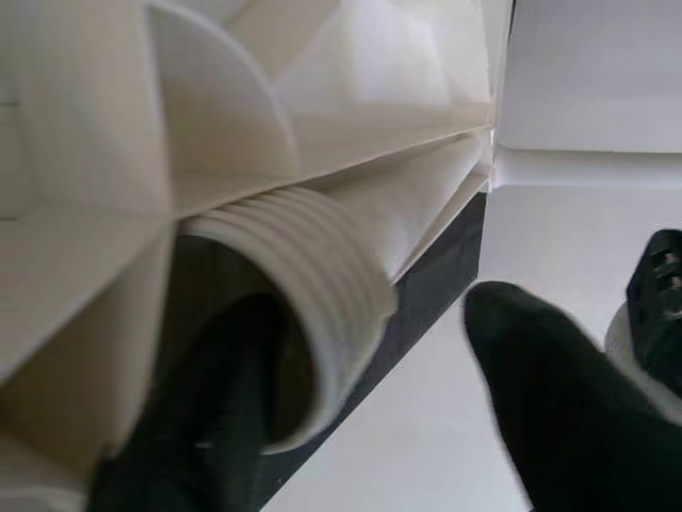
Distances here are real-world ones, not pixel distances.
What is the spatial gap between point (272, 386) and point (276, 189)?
0.130 ft

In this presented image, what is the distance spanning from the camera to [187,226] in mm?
77

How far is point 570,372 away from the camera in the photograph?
0.218 feet

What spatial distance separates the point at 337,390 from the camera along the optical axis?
8.5cm

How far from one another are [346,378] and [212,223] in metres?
0.039

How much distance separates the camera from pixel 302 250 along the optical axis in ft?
0.264

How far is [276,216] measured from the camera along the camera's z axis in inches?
3.24

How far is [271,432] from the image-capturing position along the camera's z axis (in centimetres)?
8.4

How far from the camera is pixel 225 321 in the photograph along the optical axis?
7.4 centimetres

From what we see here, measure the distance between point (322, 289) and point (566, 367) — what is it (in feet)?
0.138

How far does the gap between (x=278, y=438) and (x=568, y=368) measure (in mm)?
55

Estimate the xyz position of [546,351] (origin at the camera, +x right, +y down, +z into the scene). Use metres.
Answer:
(0.033, 0.016, 0.071)

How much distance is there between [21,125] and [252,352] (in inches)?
2.59

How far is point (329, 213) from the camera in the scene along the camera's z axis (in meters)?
0.092

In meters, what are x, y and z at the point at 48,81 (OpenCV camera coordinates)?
(-0.054, -0.032, 0.078)

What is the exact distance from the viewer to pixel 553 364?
0.227ft

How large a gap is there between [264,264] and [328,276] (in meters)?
0.013

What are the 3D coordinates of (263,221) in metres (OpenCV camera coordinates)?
(-0.015, -0.006, 0.080)
